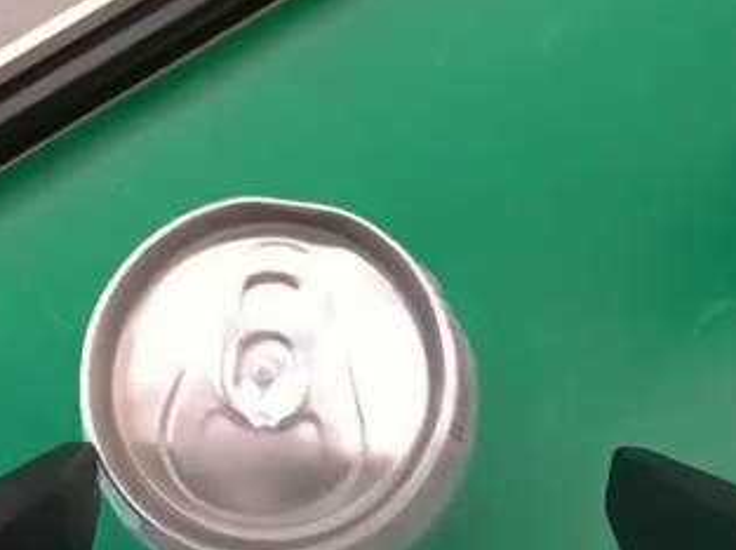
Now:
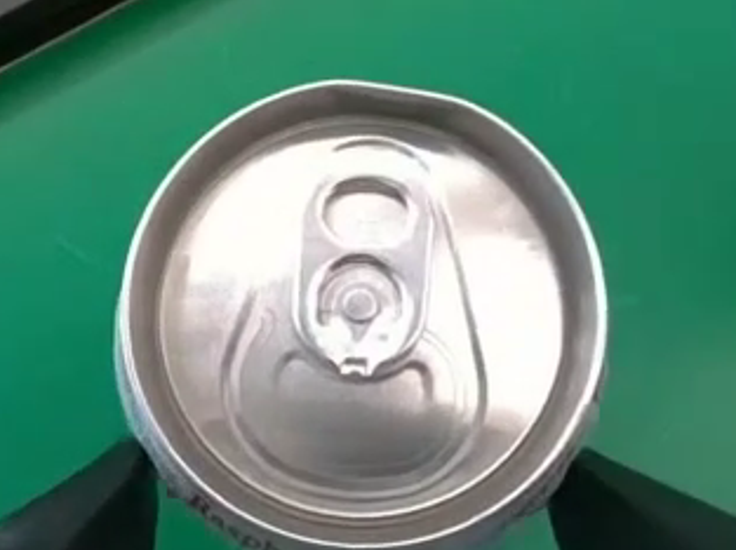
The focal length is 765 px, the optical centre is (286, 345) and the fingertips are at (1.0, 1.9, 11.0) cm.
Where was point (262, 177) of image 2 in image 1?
[190, 273]
